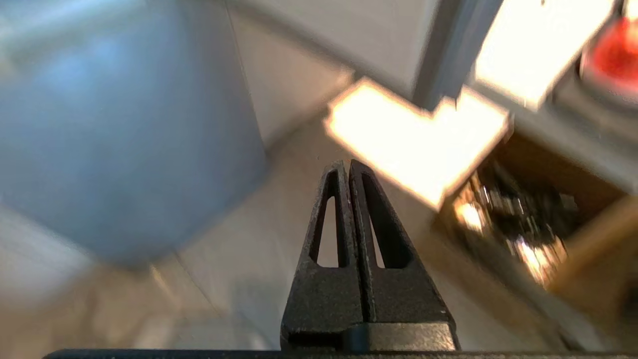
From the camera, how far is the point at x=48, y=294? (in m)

0.972 m

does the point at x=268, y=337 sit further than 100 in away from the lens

no

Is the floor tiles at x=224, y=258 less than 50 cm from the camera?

no

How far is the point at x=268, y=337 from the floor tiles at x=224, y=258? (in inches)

12.6 in

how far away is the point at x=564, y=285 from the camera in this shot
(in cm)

103.2 cm

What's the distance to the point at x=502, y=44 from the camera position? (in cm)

46.4 cm

